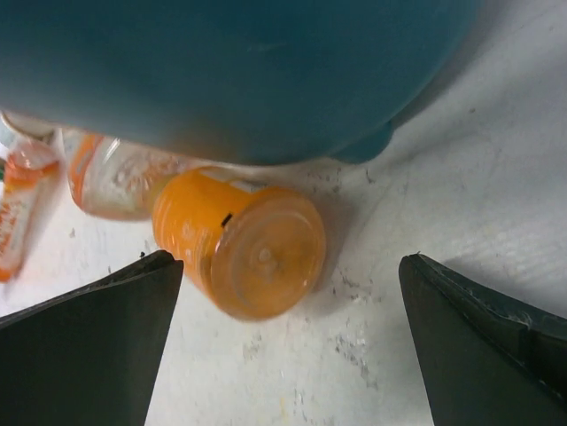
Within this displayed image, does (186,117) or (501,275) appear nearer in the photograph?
(186,117)

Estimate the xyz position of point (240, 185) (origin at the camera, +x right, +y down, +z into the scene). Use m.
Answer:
(-0.019, -0.012, 0.172)

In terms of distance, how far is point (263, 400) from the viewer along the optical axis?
210 mm

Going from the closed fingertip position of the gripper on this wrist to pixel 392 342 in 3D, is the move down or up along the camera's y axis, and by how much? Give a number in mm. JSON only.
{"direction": "down", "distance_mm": 39}

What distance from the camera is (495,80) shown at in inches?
6.19

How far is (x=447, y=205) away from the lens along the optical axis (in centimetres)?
16.3

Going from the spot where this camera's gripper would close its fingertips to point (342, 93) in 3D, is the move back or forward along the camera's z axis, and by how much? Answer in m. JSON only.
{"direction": "back", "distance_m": 0.018}

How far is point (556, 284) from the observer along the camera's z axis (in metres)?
0.13

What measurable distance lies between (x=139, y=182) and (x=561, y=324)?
0.823 ft

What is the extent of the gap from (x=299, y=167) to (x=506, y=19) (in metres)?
0.12

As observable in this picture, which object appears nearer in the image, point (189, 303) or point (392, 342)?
point (392, 342)

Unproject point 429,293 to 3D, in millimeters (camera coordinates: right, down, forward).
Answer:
(46, 25, 118)

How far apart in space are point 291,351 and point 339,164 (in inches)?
4.00

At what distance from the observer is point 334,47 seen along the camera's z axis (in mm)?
113

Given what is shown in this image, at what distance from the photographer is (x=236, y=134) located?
13.8 cm

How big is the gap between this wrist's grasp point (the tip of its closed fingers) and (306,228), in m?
0.03

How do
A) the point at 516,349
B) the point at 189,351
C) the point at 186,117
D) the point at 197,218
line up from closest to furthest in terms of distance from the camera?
the point at 516,349 → the point at 186,117 → the point at 197,218 → the point at 189,351

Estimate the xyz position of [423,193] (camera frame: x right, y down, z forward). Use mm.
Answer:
(63, -9, 171)

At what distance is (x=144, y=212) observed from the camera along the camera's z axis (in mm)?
290

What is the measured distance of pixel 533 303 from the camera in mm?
137

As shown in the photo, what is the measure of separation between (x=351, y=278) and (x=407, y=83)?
93 mm

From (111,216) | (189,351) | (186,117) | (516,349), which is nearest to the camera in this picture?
(516,349)

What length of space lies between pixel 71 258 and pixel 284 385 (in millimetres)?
291

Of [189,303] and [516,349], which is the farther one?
[189,303]

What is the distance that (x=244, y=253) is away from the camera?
0.16 m

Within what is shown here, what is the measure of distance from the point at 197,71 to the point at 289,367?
0.16 m

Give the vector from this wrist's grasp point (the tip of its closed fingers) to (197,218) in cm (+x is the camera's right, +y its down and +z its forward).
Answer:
(-4.0, -1.6, 1.9)
